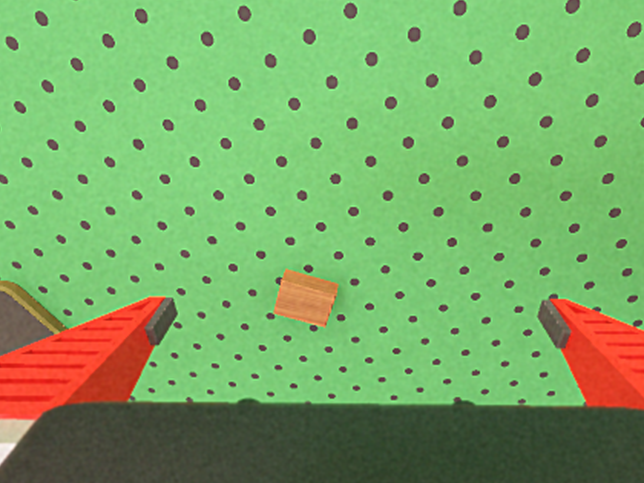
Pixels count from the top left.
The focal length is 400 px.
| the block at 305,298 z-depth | 208 mm |
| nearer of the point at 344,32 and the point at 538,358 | the point at 344,32 |
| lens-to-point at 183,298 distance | 234 mm |
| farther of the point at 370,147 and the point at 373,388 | the point at 373,388 |
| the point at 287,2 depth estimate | 161 mm |
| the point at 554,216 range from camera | 185 mm |
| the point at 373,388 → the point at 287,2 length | 211 mm |
